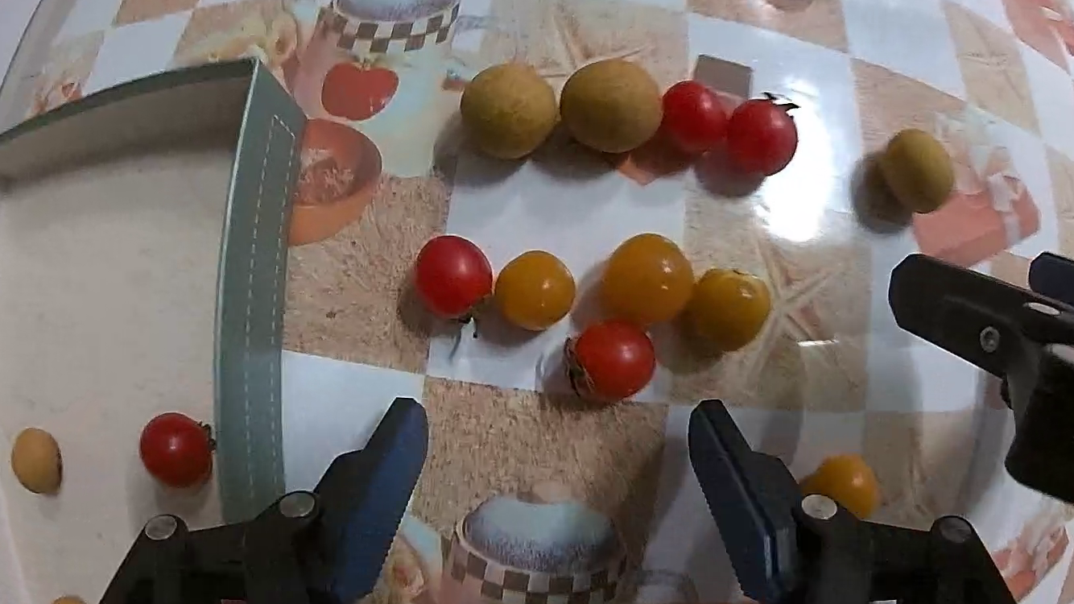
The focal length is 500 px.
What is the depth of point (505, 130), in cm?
12.2
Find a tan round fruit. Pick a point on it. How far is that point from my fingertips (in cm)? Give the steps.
Where the fingertips would meet: pixel (554, 407), depth ≈ 13.1 cm
Tan round fruit: pixel (611, 104), depth ≈ 12.1 cm
Forward = object depth - fingertip depth = 12.1 - 13.1 = -1.0 cm
Right of the fingertips ≈ 1.4 cm
Down from the fingertips ≈ -7.9 cm
Straight-line distance = √(forward² + right² + down²) = √((-1.0)² + 1.4² + (-7.9)²) = 8.1 cm
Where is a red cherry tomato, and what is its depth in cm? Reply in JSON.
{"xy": [177, 445], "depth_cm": 10.2}
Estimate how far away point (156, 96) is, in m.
0.112
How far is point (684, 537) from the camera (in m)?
0.126
